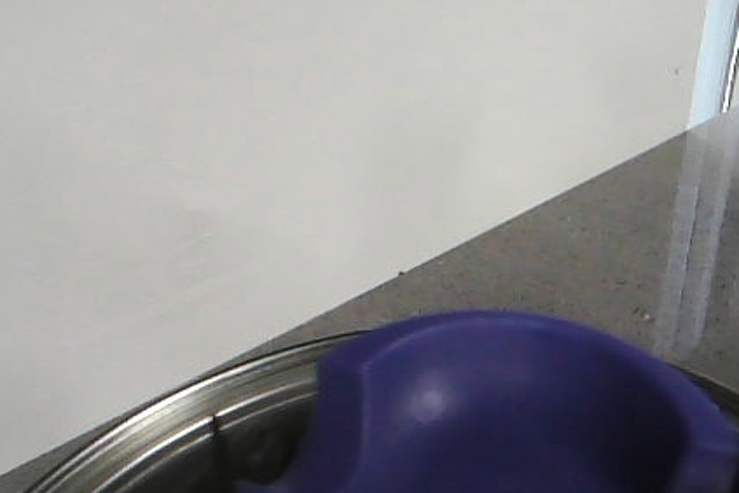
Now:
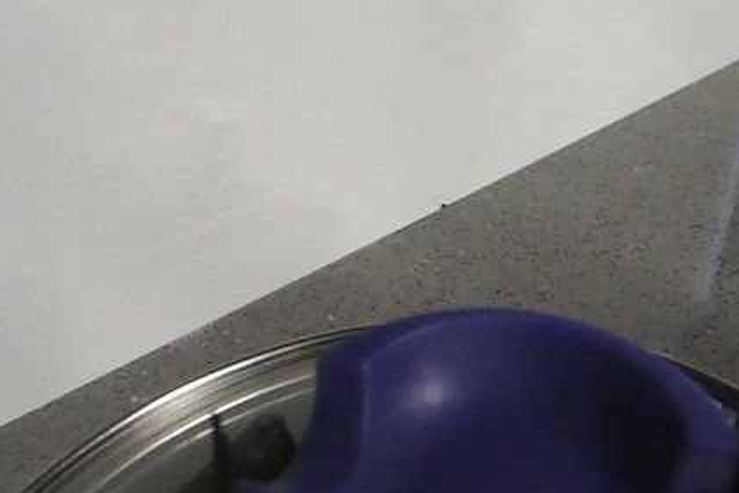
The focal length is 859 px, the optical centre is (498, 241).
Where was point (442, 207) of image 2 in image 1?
[400, 274]
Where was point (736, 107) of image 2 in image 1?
[666, 180]
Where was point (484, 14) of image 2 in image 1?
[428, 110]
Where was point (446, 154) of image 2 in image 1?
[401, 228]
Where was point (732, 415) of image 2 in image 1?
moved
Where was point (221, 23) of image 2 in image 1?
[201, 128]
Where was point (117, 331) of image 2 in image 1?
[116, 384]
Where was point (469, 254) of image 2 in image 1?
[421, 313]
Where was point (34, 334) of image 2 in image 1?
[47, 387]
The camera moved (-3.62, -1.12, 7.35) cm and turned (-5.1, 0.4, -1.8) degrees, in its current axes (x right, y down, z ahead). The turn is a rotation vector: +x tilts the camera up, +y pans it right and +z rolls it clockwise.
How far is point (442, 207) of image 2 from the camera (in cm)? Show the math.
Same point in image 1: (400, 274)
Lens distortion: small
Without the rotation = (400, 274) rotated by (5.1, -0.4, 1.8) degrees = (394, 194)
Shift in x = 394 − 442 = -48 px
Pixels from centre = 394 − 498 = -104 px
Depth = (focal length × move right − pixels from centre × move ahead) / shift = (859 × (-3.62) − (-104) × 7.35) / (-48) = (-3109.58 − (-764.4)) / (-48) = -2345.18 / (-48) = 48.9 cm
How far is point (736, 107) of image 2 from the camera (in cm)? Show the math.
Same point in image 1: (666, 180)
Lens distortion: small
Without the rotation = (666, 180) rotated by (5.1, -0.4, 1.8) degrees = (664, 108)
Shift in x = 664 − 736 = -72 px
Pixels from centre = 664 − 498 = 166 px
Depth = (focal length × move right − pixels from centre × move ahead) / shift = (859 × (-3.62) − 166 × 7.35) / (-72) = (-3109.58 − 1220.1) / (-72) = -4329.68 / (-72) = 60.1 cm
